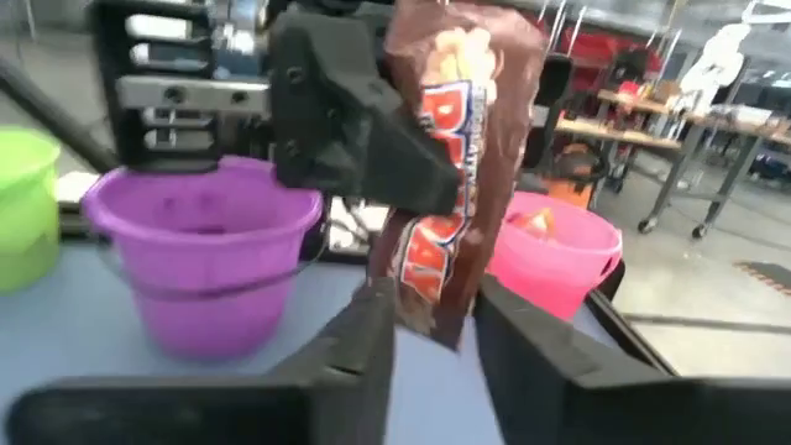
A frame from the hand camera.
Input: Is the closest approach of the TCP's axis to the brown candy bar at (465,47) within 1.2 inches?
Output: No
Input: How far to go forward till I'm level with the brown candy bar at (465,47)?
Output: About 0.5 inches
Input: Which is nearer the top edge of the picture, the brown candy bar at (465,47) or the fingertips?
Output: The brown candy bar at (465,47)
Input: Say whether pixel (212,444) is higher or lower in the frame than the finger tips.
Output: Lower
